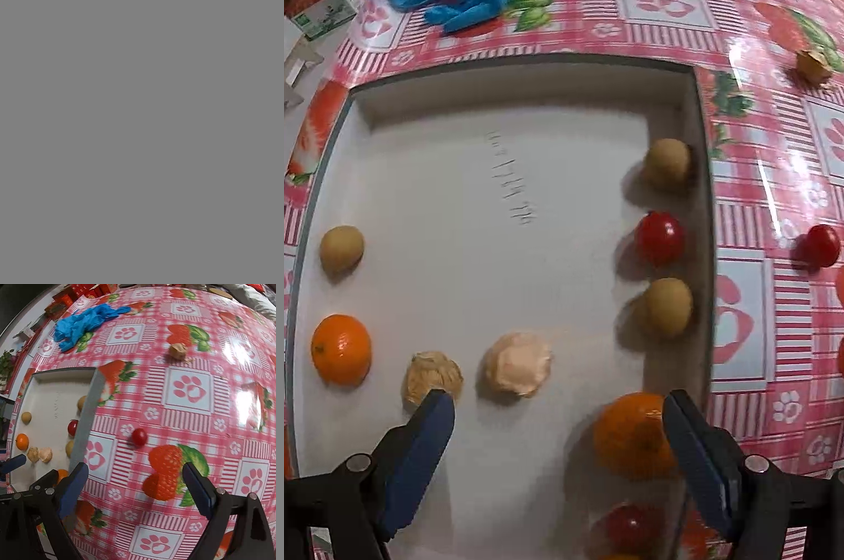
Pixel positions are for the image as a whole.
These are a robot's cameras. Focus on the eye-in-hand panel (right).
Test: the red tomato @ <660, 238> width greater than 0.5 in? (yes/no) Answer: Yes
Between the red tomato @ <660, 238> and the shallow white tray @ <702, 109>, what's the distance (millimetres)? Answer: 69 mm
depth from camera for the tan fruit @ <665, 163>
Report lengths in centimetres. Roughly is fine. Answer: 15 cm
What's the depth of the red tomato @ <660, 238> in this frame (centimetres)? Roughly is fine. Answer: 15 cm
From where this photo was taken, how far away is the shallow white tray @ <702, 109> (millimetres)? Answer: 134 mm
